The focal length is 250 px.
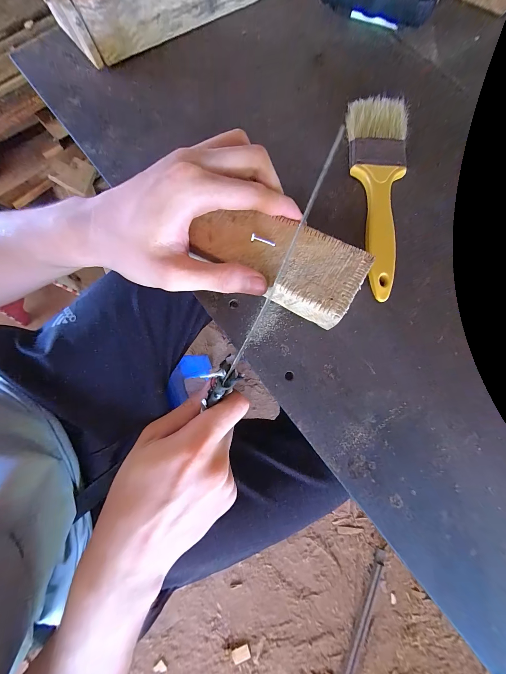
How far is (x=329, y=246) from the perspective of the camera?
17.5 cm

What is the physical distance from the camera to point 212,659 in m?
0.76

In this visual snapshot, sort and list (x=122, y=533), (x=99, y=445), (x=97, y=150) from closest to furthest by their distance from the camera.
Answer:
(x=122, y=533), (x=97, y=150), (x=99, y=445)

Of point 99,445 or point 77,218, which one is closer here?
point 77,218

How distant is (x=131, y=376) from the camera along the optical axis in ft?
1.19

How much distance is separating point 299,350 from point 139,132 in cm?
24.9

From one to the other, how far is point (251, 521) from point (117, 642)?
0.602 ft

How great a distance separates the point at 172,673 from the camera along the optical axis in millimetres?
754

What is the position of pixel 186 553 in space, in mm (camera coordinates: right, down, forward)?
(-82, 271, 315)

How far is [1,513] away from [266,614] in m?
0.95

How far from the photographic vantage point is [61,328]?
0.34 m

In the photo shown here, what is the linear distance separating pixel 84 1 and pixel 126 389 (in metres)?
0.39

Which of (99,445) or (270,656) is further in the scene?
(270,656)

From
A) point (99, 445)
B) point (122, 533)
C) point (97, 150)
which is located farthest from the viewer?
point (99, 445)

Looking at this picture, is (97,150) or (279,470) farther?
(279,470)

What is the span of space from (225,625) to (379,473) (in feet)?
3.31

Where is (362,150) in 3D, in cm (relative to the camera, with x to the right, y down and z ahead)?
(9.3, -15.8, 21.3)

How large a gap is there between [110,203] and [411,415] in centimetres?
25.2

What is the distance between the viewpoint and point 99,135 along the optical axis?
0.760 feet

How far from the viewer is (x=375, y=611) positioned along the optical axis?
789 mm

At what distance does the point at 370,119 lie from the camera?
21.6cm

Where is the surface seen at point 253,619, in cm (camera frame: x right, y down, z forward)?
(0.3, 87.6, 78.3)

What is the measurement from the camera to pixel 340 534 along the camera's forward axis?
2.734ft
